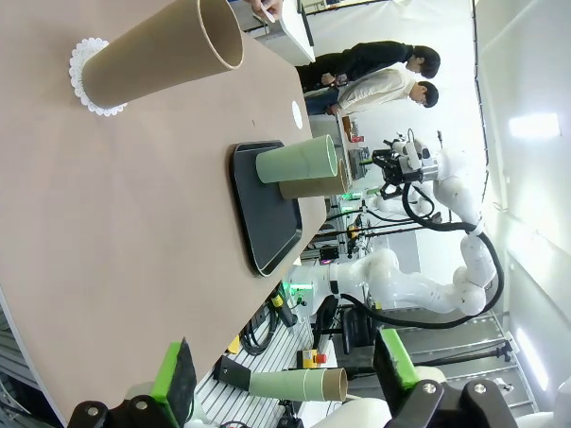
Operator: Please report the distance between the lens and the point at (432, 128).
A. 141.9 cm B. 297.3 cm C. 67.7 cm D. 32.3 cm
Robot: B
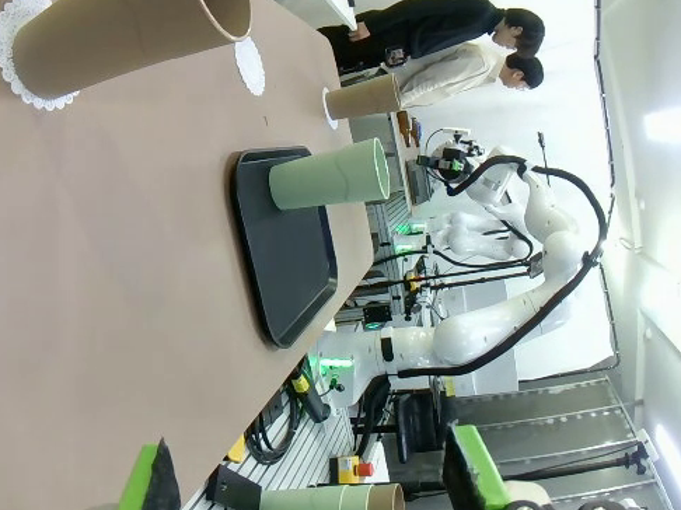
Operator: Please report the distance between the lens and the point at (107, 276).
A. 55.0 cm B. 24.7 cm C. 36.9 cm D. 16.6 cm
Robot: C
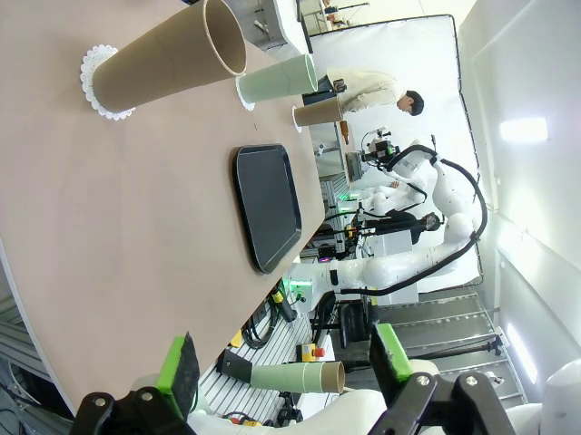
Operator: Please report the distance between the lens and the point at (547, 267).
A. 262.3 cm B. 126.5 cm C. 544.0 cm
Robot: A
